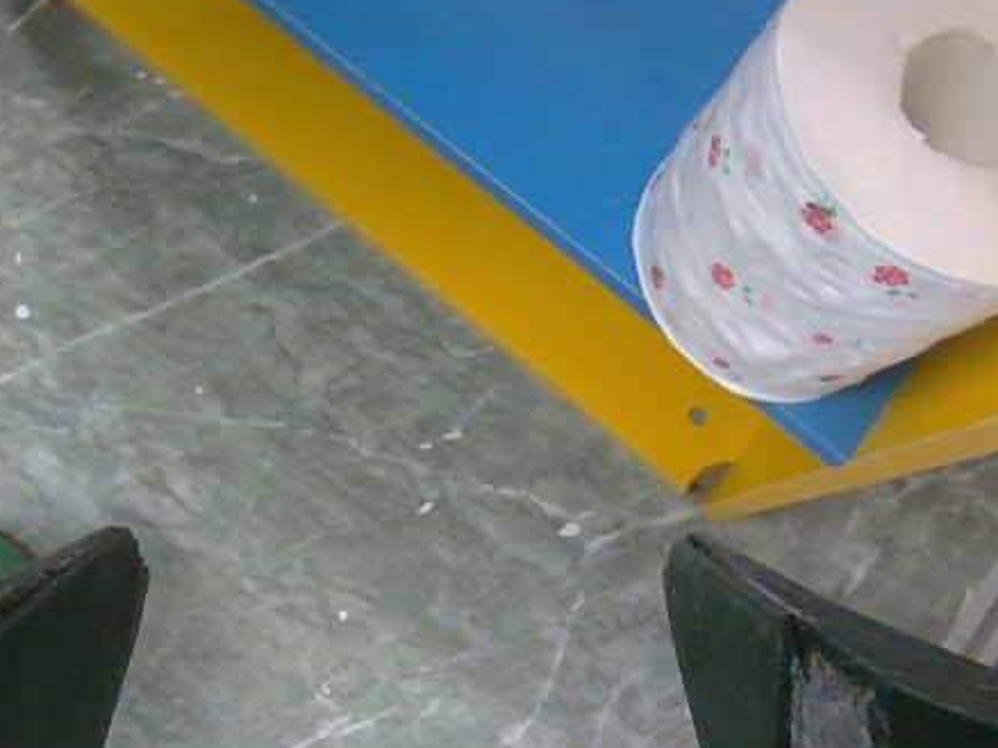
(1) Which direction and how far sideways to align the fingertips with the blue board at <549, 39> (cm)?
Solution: right by 4.6 cm
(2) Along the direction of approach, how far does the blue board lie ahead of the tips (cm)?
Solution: 26.1 cm
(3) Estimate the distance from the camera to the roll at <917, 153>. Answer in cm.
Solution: 22.6 cm
